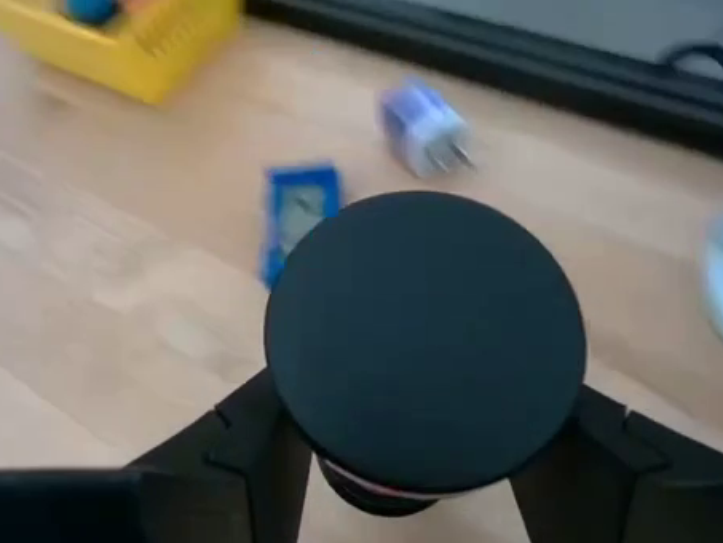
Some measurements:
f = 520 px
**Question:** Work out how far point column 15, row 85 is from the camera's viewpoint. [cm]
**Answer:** 33.1 centimeters

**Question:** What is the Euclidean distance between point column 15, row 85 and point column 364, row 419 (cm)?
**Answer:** 37.6 centimeters

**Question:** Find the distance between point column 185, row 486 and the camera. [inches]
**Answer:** 1.7 inches

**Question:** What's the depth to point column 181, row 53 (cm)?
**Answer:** 30.4 centimeters

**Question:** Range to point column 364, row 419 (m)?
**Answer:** 0.066 meters

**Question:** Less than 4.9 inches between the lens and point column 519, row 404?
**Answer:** Yes

